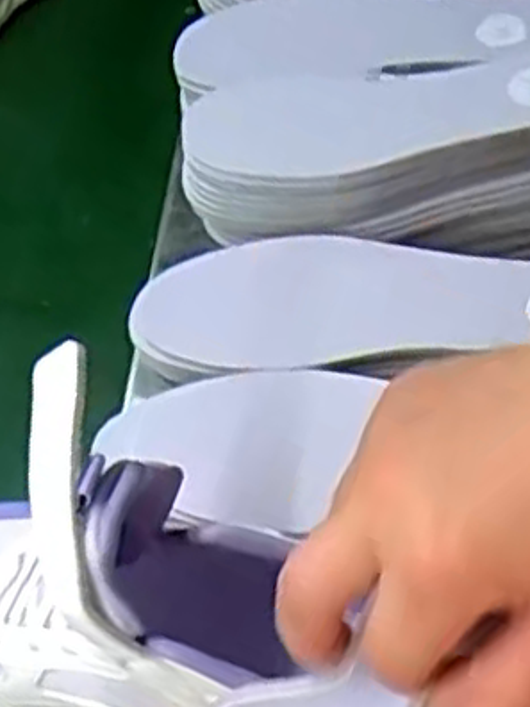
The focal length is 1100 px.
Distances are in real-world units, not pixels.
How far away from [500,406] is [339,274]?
0.297m

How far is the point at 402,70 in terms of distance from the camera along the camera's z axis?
0.580 metres

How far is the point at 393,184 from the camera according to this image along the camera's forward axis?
0.552 meters

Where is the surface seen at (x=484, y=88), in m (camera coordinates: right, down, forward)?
(0.113, -0.136, 0.563)

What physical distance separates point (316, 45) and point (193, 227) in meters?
0.119

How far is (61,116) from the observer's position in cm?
76.1

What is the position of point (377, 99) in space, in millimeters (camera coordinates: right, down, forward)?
(59, -132, 569)

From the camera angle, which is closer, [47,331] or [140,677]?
[140,677]

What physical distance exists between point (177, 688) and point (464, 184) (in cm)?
30.2

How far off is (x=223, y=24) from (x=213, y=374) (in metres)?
0.214

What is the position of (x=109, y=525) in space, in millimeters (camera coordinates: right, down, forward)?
(-50, 55, 353)

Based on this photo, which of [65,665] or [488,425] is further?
[65,665]

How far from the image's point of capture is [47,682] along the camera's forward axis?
40.8 centimetres

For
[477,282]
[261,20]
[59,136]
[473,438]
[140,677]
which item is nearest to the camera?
[473,438]

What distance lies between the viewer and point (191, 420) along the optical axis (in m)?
0.494

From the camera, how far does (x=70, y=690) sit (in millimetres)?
407

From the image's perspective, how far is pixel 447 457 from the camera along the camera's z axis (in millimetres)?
251

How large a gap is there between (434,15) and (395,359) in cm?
21.8

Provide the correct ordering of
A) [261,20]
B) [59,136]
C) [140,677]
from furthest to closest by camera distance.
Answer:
[59,136] → [261,20] → [140,677]

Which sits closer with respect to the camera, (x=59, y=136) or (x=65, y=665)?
(x=65, y=665)

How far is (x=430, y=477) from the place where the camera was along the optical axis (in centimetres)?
25.0

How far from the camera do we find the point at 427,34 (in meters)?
0.594

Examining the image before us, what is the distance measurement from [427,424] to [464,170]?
1.042ft
